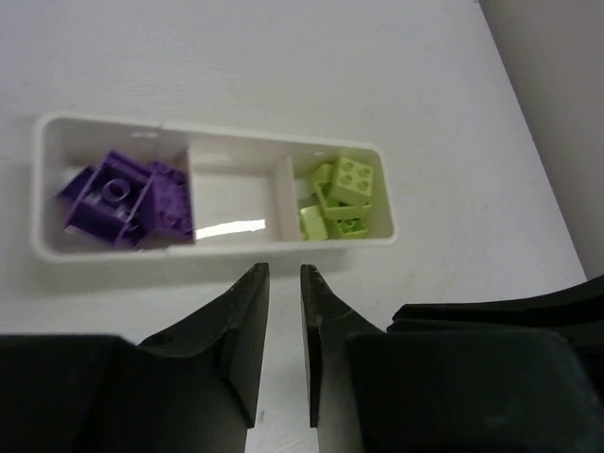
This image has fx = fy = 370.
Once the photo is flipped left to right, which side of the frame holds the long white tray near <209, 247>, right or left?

right

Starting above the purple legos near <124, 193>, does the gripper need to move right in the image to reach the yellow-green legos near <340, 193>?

yes

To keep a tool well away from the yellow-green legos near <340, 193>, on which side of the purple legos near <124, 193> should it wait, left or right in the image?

left

